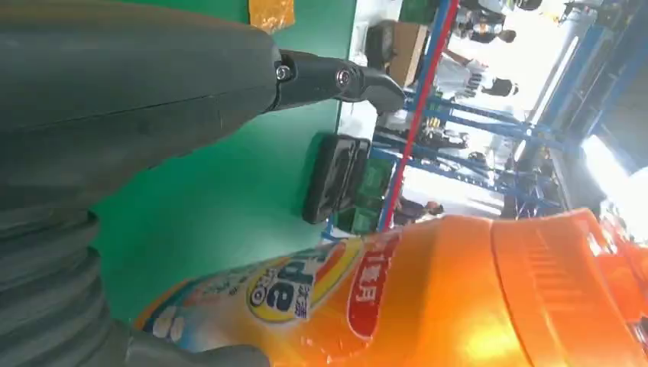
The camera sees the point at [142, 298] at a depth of 412 mm.
